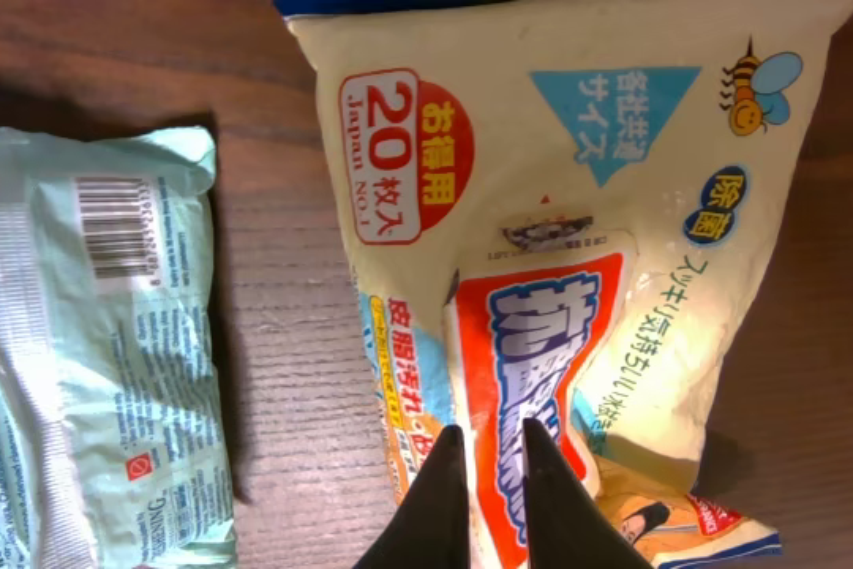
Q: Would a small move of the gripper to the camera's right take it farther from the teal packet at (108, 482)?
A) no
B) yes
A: B)
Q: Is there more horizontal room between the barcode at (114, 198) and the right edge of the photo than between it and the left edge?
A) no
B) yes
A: B)
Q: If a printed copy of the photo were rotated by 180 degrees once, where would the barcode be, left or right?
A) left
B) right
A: B)
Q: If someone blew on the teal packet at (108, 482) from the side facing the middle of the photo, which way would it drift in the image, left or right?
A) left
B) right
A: A)
